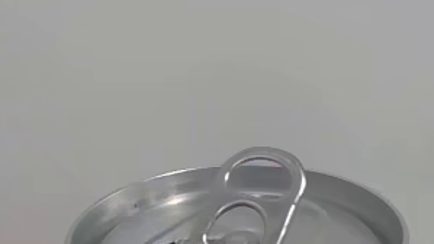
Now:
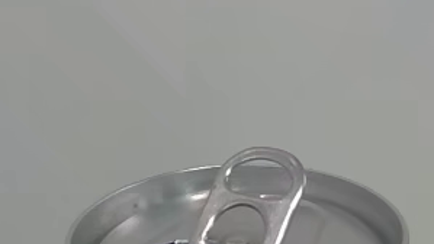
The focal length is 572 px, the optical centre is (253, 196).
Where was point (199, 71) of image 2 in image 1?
[328, 143]
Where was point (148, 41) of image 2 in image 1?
[309, 122]
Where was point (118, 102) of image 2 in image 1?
[288, 149]
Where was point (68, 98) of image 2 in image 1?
[268, 141]
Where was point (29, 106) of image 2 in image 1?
[251, 141]
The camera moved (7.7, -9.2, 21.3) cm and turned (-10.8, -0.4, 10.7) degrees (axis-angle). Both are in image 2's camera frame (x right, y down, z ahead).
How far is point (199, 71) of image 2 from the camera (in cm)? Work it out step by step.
Same point in image 1: (328, 143)
Lens distortion: small
Corrected for the turn = (328, 143) rotated by (10.8, 0.4, -10.7) degrees = (313, 17)
Shift in x = 313 - 199 = 114 px
Pixels from centre = 313 - 253 = 60 px
Depth = (focal length * move right - pixels from centre * move ahead) / shift = (572 * 7.7 - 60 * 21.3) / 114 = (4404.4 - 1278) / 114 = 3126.4 / 114 = 27.4 cm
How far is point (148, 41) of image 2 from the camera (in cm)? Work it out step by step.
Same point in image 1: (309, 122)
Lens distortion: small
Corrected for the turn = (309, 122) rotated by (10.8, 0.4, -10.7) degrees = (290, -1)
Shift in x = 290 - 148 = 142 px
Pixels from centre = 290 - 253 = 37 px
Depth = (focal length * move right - pixels from centre * move ahead) / shift = (572 * 7.7 - 37 * 21.3) / 142 = (4404.4 - 788.1) / 142 = 3616.3 / 142 = 25.5 cm
